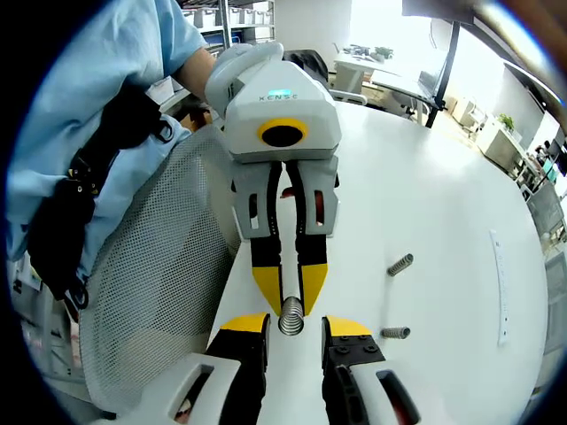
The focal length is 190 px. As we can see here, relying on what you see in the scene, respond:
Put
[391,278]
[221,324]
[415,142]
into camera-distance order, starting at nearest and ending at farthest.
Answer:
[221,324]
[391,278]
[415,142]

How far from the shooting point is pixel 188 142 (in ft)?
0.709

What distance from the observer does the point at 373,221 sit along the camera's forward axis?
300 millimetres

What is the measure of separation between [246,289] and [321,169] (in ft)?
0.628

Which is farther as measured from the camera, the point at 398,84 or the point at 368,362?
the point at 398,84

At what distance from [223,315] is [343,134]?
0.480 metres

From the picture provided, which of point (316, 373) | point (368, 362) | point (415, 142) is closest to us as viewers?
point (368, 362)

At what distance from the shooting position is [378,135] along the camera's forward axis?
1.461 ft

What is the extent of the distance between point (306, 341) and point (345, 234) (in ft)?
0.563

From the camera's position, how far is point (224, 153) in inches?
10.67

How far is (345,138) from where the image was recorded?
42.7 cm

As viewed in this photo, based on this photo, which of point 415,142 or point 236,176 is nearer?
point 236,176

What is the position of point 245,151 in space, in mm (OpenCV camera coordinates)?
(-30, -49, 114)

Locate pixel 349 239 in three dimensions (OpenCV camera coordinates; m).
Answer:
(0.090, 0.021, 0.285)

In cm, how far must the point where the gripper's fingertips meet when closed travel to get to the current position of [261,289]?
3.4

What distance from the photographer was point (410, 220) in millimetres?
301

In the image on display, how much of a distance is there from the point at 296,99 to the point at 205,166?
23.3 centimetres

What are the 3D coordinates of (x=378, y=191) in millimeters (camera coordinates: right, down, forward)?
(169, -67, 335)

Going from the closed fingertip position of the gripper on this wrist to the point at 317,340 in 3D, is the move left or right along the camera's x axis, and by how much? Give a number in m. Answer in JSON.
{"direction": "right", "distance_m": 0.029}

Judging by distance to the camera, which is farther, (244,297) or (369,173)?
(369,173)

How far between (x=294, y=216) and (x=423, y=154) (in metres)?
0.427

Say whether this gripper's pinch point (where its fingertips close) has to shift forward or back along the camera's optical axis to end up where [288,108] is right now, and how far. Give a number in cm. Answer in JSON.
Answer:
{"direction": "back", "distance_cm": 4.9}

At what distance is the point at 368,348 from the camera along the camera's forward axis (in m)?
0.065

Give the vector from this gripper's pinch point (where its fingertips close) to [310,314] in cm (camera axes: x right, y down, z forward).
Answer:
(2.0, 5.6, 10.4)

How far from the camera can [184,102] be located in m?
1.226

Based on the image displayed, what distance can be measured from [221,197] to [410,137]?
0.560 meters

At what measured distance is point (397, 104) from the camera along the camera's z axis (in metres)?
1.945
